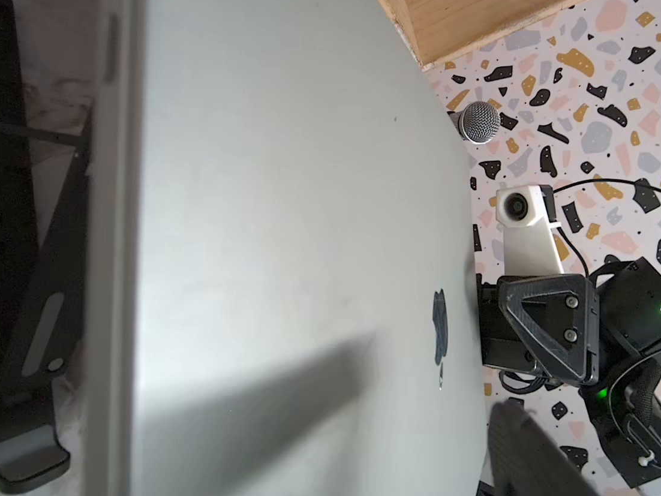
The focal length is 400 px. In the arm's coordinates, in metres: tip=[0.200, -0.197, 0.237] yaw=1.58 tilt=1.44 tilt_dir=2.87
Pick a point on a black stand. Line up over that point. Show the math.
Black stand: pixel (0, 224)
Going straight down, the gripper lands at: (346, 428)
Offset right in the picture ≈ -0.031 m
Offset up in the picture ≈ 0.119 m
Picture right, in the arm's axes = (cos(yaw), sin(yaw)) = (cos(1.58), sin(1.58)) = (-0.009, 1.000)
Picture up, in the arm's axes = (-sin(yaw), cos(yaw)) = (-1.000, -0.009)
Move = offset right × picture right + offset up × picture up = -0.031 × (-0.009, 1.000) + 0.119 × (-1.000, -0.009) = (-0.119, -0.032) m
New position = tip + move = (0.200, -0.197) + (-0.119, -0.032) = (0.081, -0.229) m
Length of the move = √((-0.119)² + (-0.032)²) = 0.123 m
Lined up to begin with (within 0.02 m)? 0.123 ≥ 0.02, so no
